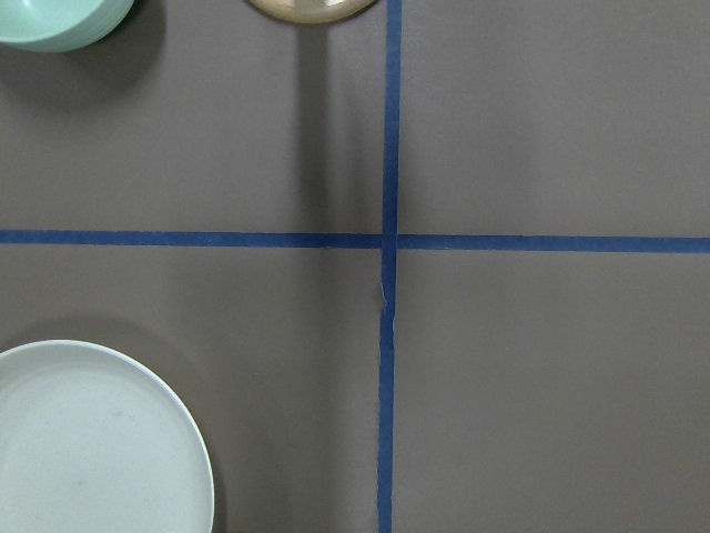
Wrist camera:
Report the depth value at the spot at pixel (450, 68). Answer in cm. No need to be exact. Roughly 35 cm from the viewpoint.
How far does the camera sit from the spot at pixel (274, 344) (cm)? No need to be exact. 35 cm from the camera.
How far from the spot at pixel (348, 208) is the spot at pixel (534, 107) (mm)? I'd say 141 mm.
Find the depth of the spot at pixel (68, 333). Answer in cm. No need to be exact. Roughly 36 cm.
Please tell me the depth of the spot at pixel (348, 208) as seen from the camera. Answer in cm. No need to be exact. The depth is 35 cm.
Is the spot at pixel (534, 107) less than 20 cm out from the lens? No
